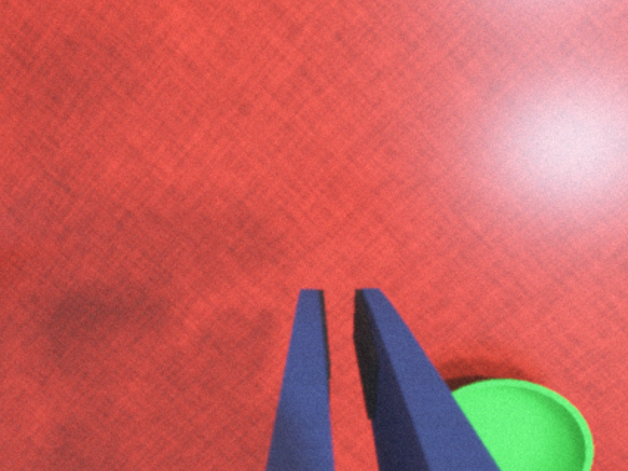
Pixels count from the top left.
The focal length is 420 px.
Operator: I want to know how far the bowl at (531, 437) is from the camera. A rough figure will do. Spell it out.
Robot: twenty-two centimetres
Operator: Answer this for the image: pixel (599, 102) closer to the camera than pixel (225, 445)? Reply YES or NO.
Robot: YES
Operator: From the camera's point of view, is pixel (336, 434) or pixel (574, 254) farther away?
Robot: pixel (336, 434)
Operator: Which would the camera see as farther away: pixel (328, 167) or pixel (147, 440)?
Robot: pixel (147, 440)
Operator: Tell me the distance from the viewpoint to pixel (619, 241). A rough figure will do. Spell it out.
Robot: nineteen centimetres
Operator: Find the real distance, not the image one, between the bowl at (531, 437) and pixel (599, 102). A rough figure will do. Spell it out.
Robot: sixteen centimetres
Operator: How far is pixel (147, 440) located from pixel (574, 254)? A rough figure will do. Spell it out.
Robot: twenty-four centimetres
